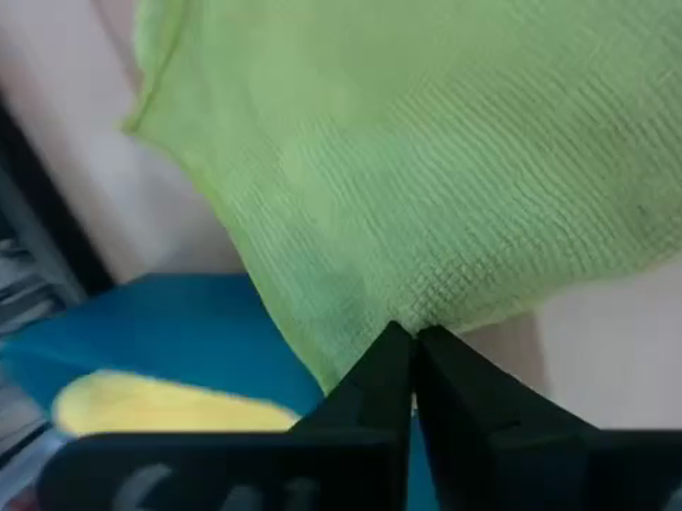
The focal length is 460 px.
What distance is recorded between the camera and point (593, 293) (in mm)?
124

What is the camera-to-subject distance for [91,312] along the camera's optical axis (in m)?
0.21

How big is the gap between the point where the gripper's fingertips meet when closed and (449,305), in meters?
0.01

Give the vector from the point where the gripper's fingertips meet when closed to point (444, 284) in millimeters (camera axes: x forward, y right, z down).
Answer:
(3, 9, -13)

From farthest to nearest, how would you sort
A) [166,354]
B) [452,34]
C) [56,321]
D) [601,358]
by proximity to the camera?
[56,321]
[166,354]
[601,358]
[452,34]

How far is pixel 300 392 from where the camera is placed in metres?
0.12

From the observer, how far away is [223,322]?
6.50 inches

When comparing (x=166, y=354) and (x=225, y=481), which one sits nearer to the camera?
(x=225, y=481)

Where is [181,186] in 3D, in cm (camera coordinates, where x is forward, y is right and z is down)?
(19.3, -6.5, -2.8)

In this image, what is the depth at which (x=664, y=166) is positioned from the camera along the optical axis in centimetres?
9.1

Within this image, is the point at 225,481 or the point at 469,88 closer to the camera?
the point at 225,481

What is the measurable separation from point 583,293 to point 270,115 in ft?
0.35

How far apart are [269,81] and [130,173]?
100mm

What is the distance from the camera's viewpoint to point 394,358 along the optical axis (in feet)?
0.27

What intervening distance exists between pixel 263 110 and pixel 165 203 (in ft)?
0.28

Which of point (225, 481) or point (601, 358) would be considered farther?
point (601, 358)

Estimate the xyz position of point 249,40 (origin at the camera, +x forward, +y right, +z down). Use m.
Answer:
(0.138, -0.027, -0.064)

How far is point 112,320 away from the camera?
19.2cm

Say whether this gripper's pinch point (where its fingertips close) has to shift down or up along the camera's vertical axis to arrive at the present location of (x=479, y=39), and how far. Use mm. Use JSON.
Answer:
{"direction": "up", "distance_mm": 69}

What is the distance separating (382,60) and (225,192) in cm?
7.2

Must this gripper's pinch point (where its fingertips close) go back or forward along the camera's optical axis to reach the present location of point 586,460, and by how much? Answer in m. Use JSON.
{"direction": "back", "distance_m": 0.074}

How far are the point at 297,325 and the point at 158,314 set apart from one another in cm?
7.4

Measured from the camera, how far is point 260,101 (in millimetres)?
143

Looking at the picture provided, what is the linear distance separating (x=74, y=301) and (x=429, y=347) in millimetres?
235

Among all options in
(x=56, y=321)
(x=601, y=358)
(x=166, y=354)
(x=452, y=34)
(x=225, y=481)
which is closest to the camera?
(x=225, y=481)

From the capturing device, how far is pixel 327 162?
12.9 centimetres

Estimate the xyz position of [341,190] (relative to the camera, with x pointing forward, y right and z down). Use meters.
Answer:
(0.127, 0.000, -0.018)
